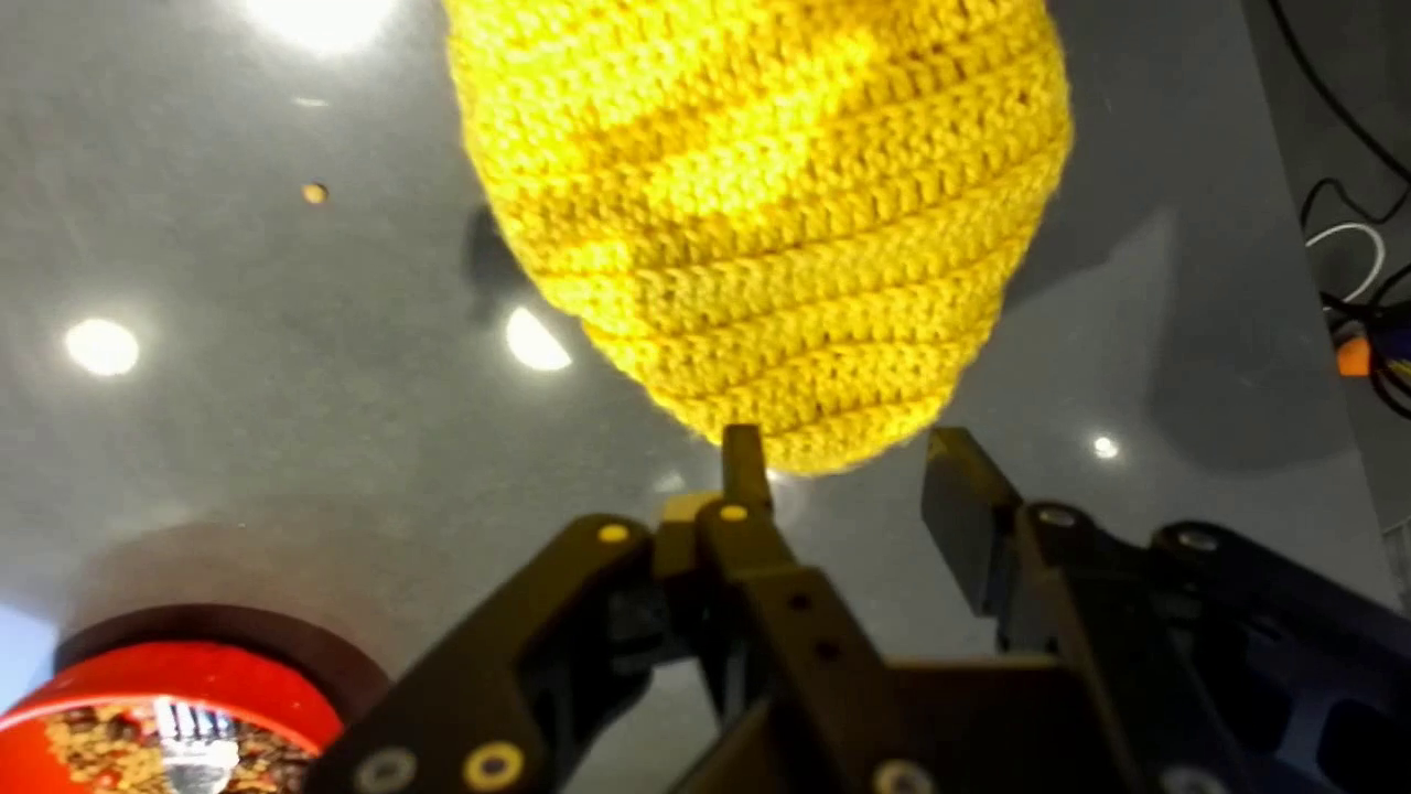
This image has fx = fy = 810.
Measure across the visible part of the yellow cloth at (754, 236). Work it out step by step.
Physical size ≈ 12.0 cm
Endpoints: (505, 236), (1031, 236)
Size in pixels = 1031 - 505 = 526 px
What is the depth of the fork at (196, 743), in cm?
30.0
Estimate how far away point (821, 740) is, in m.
0.072
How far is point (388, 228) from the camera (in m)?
0.246
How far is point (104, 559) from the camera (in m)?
0.284
